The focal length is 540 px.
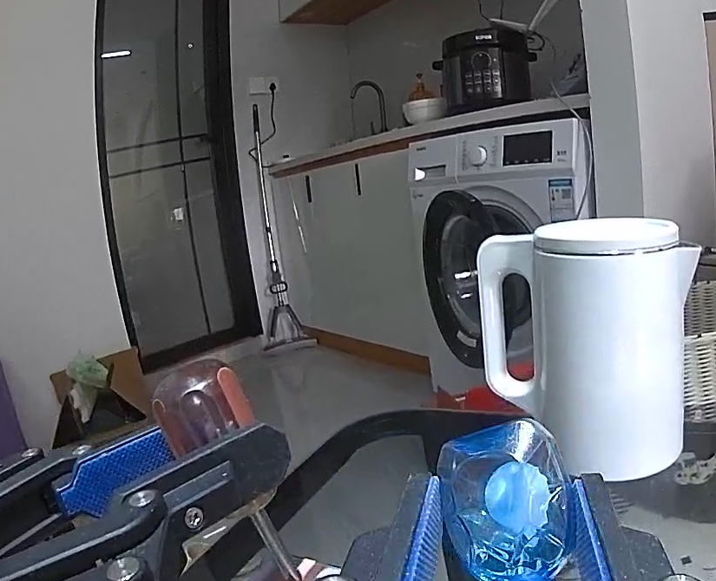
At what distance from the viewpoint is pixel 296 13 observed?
2479 mm

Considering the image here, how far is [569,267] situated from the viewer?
1.340ft

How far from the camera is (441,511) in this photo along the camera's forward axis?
11.2 cm

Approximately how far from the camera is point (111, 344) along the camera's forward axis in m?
1.695

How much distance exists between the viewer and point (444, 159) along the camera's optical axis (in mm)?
1485

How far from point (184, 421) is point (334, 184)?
2.099 metres

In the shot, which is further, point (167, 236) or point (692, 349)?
point (167, 236)

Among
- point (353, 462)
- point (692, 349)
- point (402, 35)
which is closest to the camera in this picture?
point (353, 462)

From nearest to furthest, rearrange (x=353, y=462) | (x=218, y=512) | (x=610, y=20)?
(x=218, y=512) → (x=353, y=462) → (x=610, y=20)

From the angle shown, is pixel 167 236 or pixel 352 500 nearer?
pixel 352 500

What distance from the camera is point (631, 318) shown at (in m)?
0.390

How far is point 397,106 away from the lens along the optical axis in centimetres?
251.2

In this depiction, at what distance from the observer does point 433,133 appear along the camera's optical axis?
160.9 cm

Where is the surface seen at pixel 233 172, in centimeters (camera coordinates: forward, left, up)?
(255.4, 63.3, 58.0)

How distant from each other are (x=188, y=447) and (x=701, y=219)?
5.055 ft

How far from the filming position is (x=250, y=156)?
8.484 feet

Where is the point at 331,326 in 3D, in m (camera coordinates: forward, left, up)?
(2.482, 0.122, -0.164)

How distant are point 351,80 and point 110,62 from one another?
4.275 ft

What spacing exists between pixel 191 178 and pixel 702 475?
2492 mm

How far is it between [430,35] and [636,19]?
1401 mm

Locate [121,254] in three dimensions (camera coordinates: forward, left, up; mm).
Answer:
(2345, 1131, 194)

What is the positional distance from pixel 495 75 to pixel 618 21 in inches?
19.18

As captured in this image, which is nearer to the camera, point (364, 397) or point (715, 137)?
point (715, 137)
